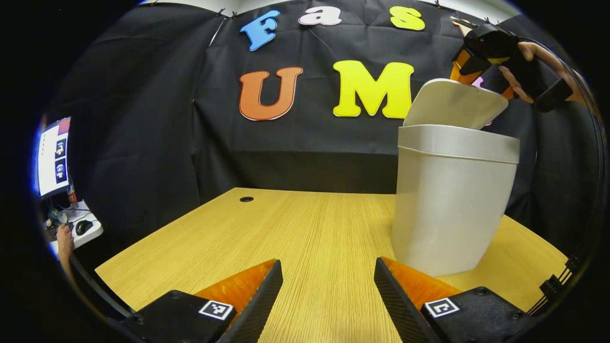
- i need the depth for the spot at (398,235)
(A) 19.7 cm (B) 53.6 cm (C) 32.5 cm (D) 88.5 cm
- (C) 32.5 cm
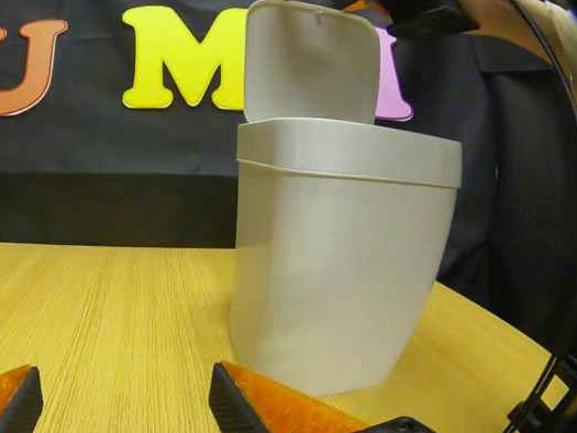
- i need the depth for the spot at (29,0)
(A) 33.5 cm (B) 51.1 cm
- (B) 51.1 cm
